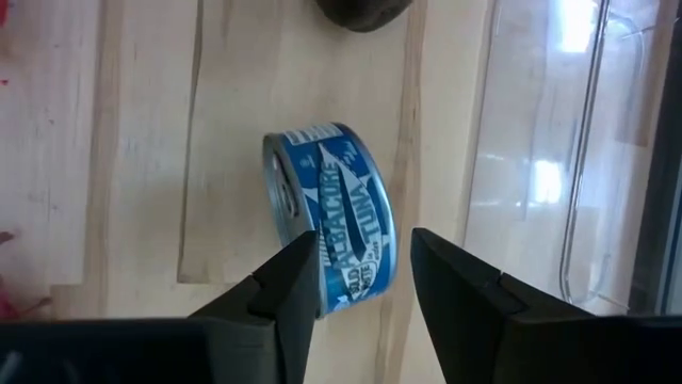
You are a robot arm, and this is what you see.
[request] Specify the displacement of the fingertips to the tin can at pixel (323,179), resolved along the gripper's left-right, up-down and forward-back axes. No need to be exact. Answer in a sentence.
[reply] Reaching the tin can means the fingers travel 2 centimeters to the left, 2 centimeters up and 2 centimeters forward.
